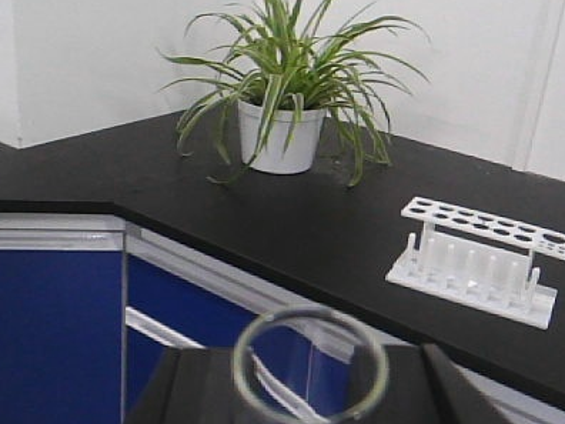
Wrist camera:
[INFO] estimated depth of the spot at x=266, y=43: 1.26 m
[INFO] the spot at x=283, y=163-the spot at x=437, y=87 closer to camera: the spot at x=283, y=163
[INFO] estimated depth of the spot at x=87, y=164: 1.27 m
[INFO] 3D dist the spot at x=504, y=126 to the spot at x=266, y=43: 0.54 m
